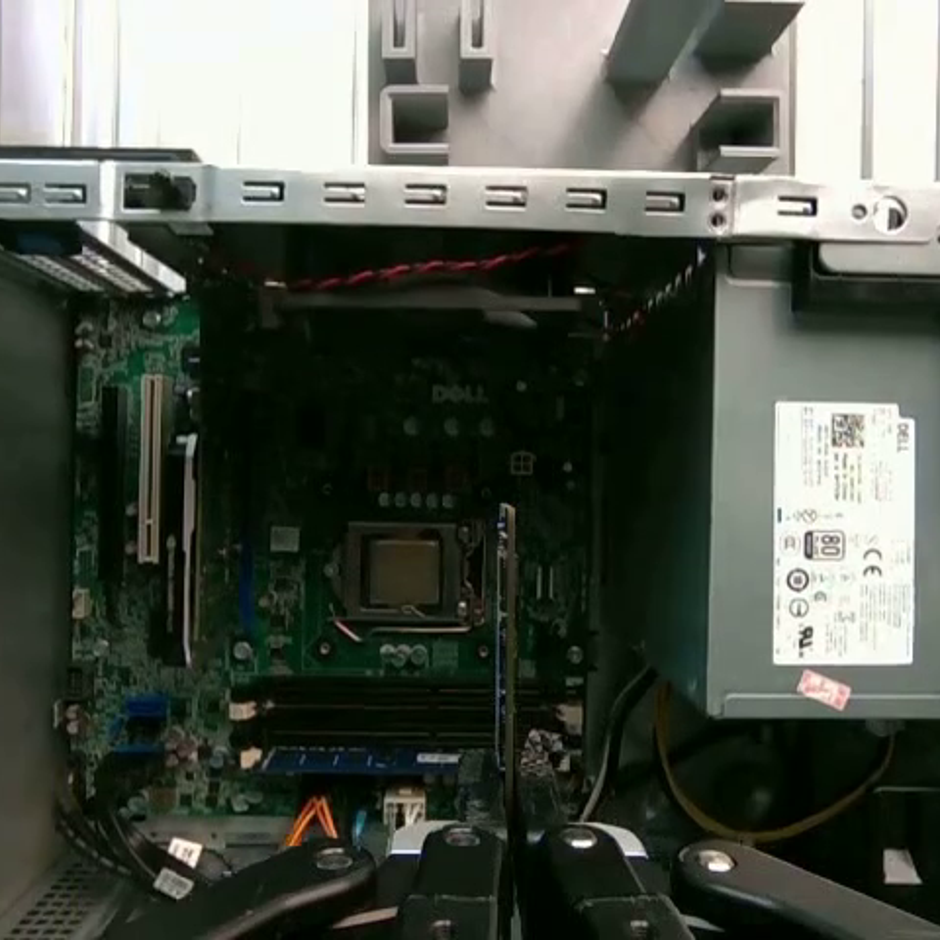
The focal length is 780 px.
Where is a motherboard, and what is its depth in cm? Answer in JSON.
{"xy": [294, 488], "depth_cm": 36.6}
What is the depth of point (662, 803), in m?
0.380
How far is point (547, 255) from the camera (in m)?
0.225
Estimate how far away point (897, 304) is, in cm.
22.3
